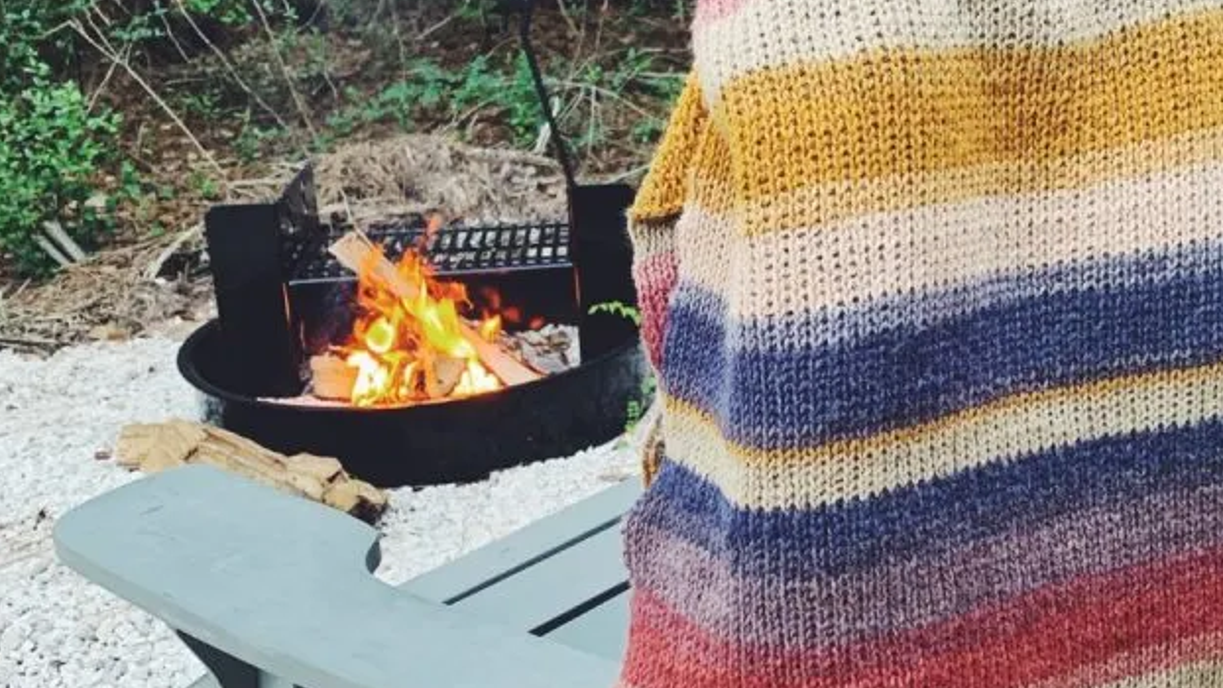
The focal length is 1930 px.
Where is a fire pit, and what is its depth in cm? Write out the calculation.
Pixel: (421, 333)
Endpoints: (187, 341), (634, 329)
Apparent size = √((634 − 187)² + (341 − 329)²) = 447 px
Physical size ≈ 73.0 cm
Distance from the camera = focal length × physical size / apparent size = 1930 × 73.0 / 447 = 315.2 cm
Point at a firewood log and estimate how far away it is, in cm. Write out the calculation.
Pixel: (246, 462)
Endpoints: (122, 433), (386, 500)
Apparent size = √((386 − 122)² + (500 − 433)²) = 272 px
Physical size ≈ 40.6 cm
Distance from the camera = focal length × physical size / apparent size = 1930 × 40.6 / 272 = 288.1 cm
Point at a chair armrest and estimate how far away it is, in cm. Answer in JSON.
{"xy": [327, 612], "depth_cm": 141.2}
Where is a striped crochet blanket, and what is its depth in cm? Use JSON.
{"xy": [986, 445], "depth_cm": 115.8}
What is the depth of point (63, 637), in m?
2.606
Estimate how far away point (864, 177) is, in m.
1.070
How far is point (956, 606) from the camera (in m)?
1.155
